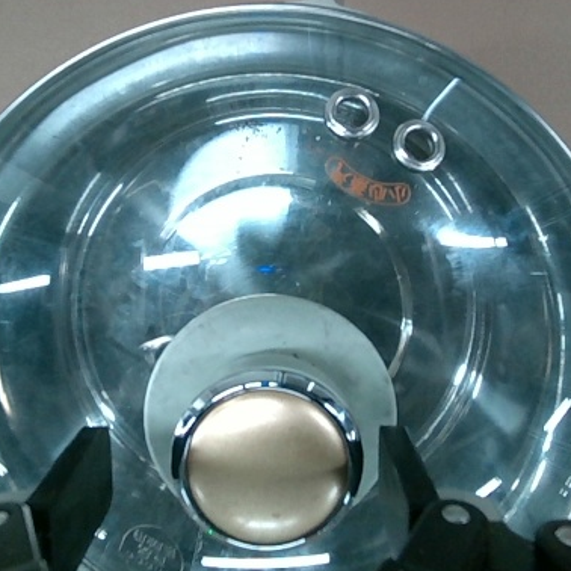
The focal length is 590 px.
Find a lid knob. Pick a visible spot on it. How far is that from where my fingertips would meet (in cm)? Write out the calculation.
Where the fingertips would meet: pixel (244, 448), depth ~ 16.4 cm
Lid knob: pixel (263, 455), depth ~ 13.4 cm
Ahead = object depth - fingertip depth = 13.4 - 16.4 = -3.0 cm
Right of the fingertips ~ 0.6 cm
Down from the fingertips ~ -1.0 cm
Distance = sqrt(ahead**2 + right**2 + down**2) = sqrt((-3.0)**2 + 0.6**2 + (-1.0)**2) = 3.2 cm
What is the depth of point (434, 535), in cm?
10.4
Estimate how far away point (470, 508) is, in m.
0.110
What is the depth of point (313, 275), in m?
0.247
